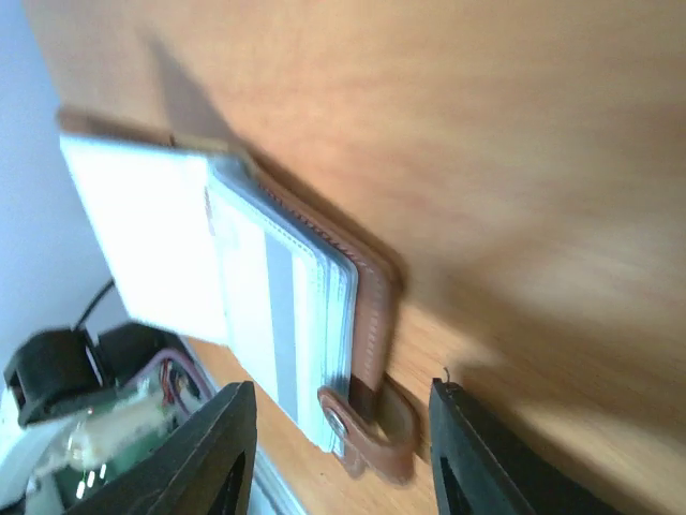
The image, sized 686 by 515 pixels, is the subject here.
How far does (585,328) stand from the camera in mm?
65

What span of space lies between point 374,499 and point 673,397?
137 millimetres

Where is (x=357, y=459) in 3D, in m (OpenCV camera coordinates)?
(0.006, 0.069, 0.141)

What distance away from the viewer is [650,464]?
65 mm

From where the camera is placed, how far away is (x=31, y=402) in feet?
1.30

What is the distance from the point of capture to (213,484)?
0.07 metres

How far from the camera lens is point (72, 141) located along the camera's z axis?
0.15 meters

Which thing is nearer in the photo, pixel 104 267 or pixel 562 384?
pixel 562 384

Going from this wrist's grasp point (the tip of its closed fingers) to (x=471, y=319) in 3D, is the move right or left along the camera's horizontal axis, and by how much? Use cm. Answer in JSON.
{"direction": "right", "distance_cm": 2.6}

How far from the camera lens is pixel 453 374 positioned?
96mm

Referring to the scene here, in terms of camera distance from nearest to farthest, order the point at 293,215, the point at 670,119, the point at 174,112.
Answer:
1. the point at 670,119
2. the point at 293,215
3. the point at 174,112

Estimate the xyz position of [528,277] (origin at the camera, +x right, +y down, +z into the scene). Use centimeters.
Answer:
(3.2, 0.4, 7.0)

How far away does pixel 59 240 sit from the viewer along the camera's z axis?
0.68 meters

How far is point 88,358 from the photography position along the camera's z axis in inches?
17.01

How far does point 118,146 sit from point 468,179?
12.6 cm

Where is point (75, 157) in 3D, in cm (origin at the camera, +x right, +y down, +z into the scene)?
(-9.6, -3.5, 15.2)

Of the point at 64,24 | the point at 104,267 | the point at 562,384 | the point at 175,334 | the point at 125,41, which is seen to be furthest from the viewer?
the point at 104,267

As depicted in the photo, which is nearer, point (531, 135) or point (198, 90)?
point (531, 135)

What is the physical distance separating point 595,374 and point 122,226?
0.17 m

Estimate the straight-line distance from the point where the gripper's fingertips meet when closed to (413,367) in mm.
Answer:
23

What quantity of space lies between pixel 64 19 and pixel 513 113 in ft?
1.25

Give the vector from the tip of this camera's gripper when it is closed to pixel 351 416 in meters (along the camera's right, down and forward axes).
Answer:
(0.003, 0.013, 0.027)

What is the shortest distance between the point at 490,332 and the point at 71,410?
47.6 cm

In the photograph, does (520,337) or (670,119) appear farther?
(520,337)

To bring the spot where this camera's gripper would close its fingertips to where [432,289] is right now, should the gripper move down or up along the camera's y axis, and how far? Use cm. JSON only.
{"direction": "up", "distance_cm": 2.6}

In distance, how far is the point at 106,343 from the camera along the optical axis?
449 mm

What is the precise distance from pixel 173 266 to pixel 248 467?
0.343ft
